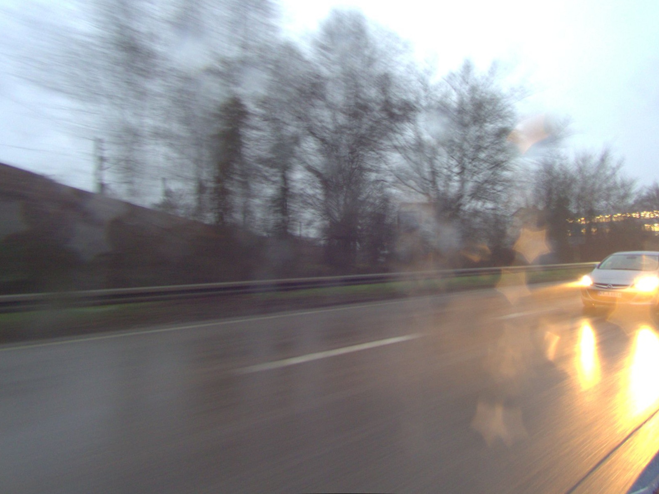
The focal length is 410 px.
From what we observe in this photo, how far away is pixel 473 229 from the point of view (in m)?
24.4

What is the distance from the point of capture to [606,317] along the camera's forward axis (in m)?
9.63

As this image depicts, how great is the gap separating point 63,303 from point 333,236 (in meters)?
11.4

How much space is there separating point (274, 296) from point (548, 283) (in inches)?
471

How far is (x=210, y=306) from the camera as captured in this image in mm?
9965

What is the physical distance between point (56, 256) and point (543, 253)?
2717cm

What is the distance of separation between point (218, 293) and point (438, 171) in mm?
17937

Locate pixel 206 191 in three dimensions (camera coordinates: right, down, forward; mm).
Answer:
(-3607, -1575, 12234)

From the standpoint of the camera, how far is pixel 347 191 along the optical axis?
16856mm

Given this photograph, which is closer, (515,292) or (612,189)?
(515,292)

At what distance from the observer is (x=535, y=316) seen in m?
8.80

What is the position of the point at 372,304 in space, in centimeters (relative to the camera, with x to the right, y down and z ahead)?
(119, 150, 1109)

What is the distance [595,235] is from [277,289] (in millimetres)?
31415

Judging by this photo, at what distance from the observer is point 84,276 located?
1086 centimetres

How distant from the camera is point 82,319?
8247mm

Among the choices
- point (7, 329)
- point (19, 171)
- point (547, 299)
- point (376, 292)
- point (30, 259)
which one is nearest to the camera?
point (7, 329)

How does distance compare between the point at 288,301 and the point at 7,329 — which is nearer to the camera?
the point at 7,329

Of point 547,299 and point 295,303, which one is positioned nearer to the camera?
point 295,303

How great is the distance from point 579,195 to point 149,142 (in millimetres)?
32187

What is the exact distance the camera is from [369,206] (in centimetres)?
2055

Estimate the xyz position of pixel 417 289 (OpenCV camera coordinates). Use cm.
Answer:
(304, 141, 1391)

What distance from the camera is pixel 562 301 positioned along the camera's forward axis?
11.4 metres

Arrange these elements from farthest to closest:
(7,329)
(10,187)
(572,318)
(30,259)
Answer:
1. (10,187)
2. (30,259)
3. (572,318)
4. (7,329)
